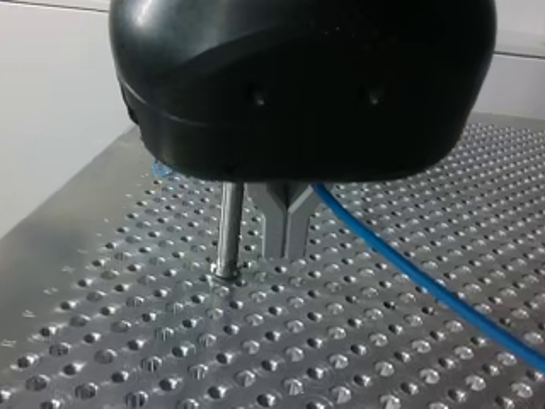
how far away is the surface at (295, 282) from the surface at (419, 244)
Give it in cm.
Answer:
10.1
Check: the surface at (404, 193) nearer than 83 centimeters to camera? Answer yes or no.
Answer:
yes
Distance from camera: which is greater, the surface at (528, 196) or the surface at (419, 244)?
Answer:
surface at (528, 196)
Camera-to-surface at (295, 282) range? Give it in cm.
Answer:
29.3
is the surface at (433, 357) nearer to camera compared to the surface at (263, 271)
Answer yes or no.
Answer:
yes
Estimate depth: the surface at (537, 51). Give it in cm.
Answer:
111.1
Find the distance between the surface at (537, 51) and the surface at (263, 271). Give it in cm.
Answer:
104.6
